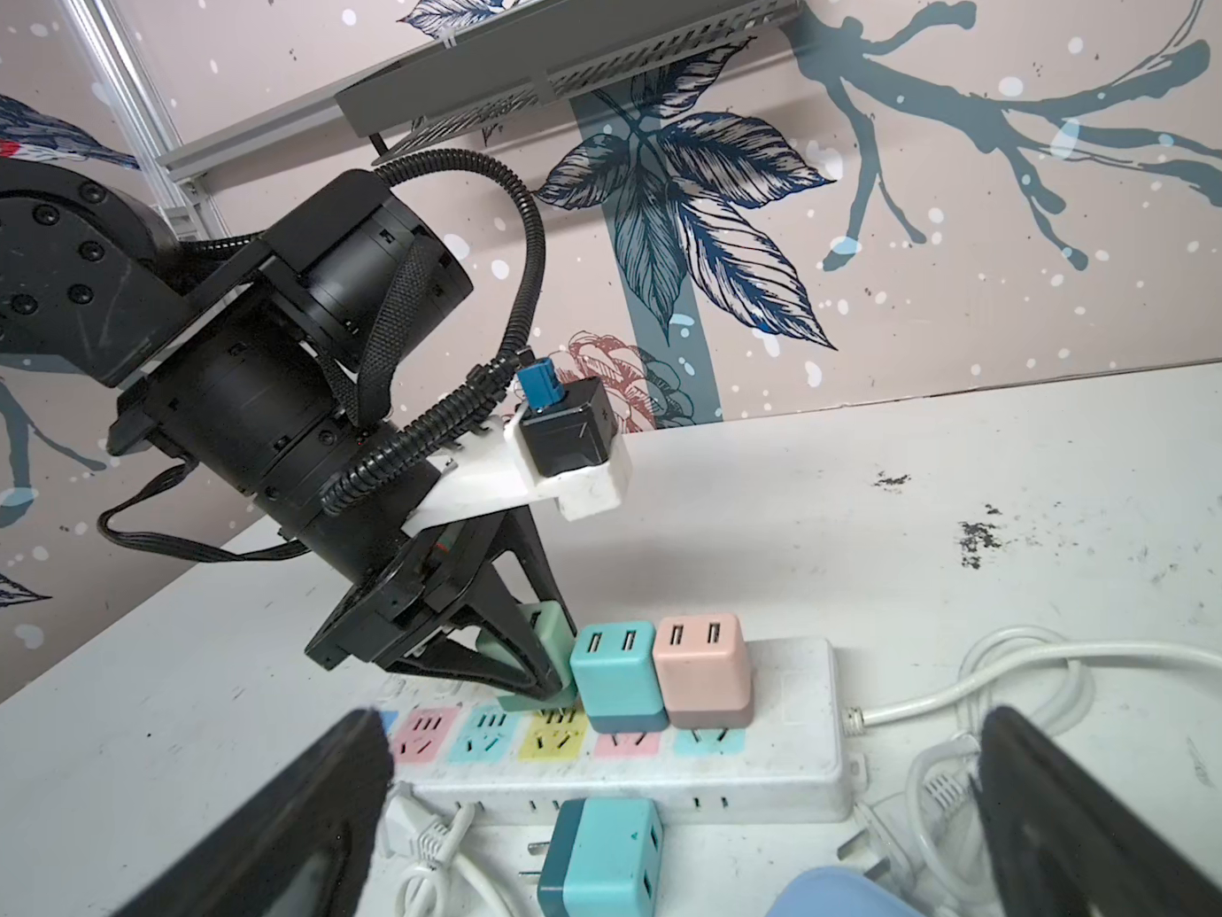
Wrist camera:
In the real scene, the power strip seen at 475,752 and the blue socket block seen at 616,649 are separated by 10.2 cm, point to point.
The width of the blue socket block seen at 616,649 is 3.8 cm.
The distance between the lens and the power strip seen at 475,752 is 31.3 cm.
